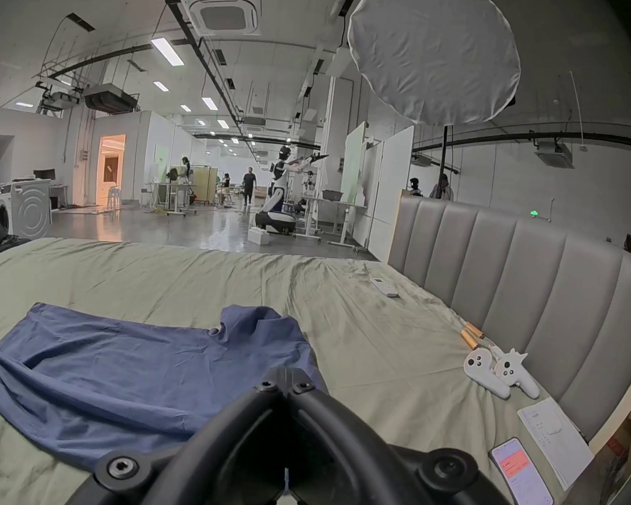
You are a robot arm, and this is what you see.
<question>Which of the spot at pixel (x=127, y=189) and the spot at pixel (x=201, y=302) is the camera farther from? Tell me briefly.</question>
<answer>It's the spot at pixel (x=127, y=189).</answer>
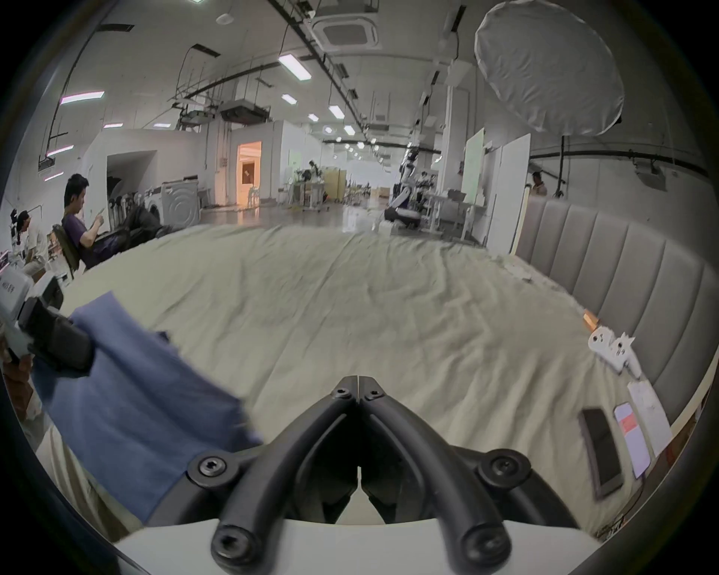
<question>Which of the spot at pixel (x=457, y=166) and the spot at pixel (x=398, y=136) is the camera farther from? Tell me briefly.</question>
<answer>It's the spot at pixel (x=398, y=136).</answer>
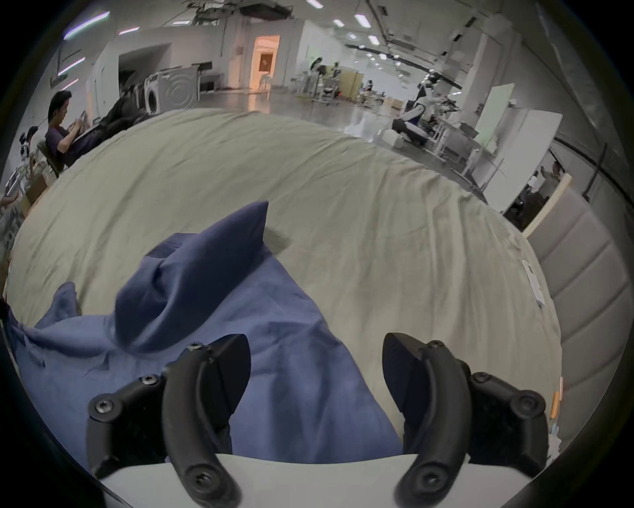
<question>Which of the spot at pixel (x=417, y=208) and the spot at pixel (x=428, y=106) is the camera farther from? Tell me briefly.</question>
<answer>It's the spot at pixel (x=428, y=106).</answer>
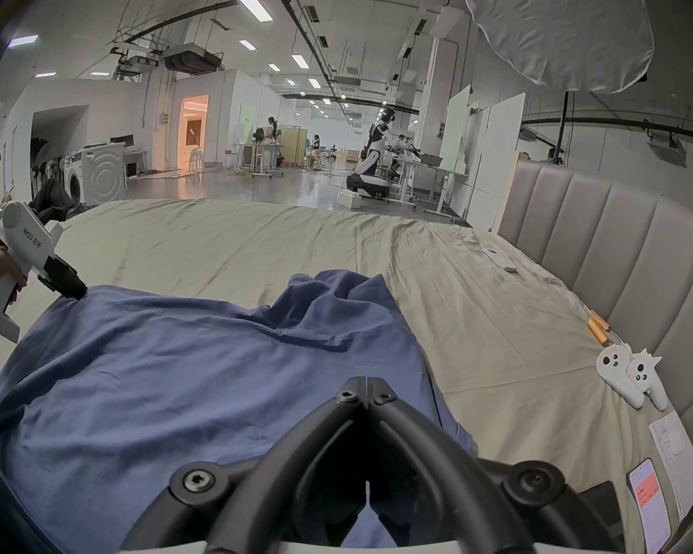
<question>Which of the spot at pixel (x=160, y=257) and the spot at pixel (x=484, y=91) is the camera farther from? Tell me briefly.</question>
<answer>It's the spot at pixel (x=484, y=91).</answer>
